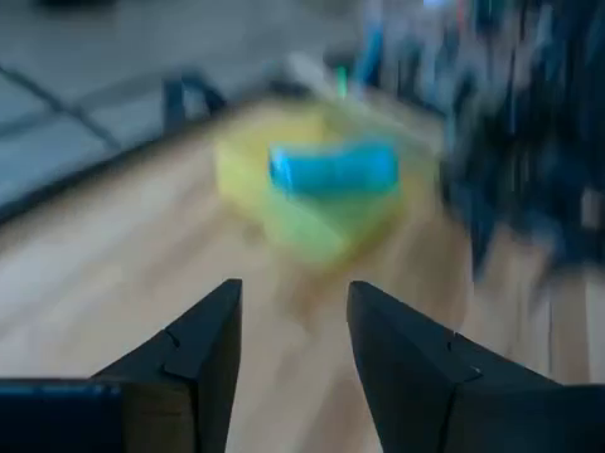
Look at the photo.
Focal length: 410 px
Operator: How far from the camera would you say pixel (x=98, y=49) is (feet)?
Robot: 7.6 feet
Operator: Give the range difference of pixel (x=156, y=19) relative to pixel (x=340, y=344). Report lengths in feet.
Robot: 7.7 feet
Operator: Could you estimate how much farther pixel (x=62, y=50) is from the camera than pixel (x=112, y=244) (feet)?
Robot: 6.0 feet
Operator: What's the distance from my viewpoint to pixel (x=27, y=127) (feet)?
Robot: 5.6 feet
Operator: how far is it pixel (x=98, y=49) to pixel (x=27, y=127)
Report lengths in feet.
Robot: 2.8 feet
